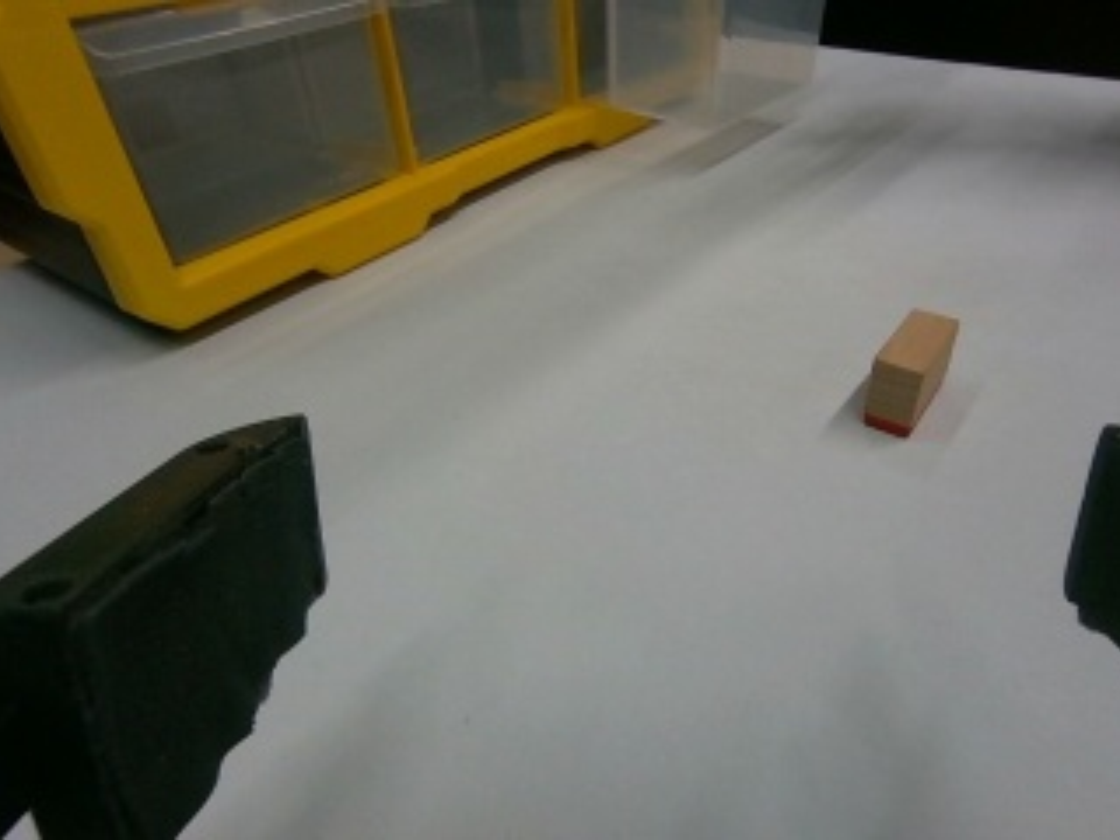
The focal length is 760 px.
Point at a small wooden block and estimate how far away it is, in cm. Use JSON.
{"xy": [908, 372], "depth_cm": 21.7}
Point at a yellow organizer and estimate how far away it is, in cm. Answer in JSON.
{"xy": [250, 134], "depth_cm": 28.5}
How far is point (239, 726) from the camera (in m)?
0.074
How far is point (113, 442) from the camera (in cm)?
24.0
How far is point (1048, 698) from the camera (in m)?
0.163
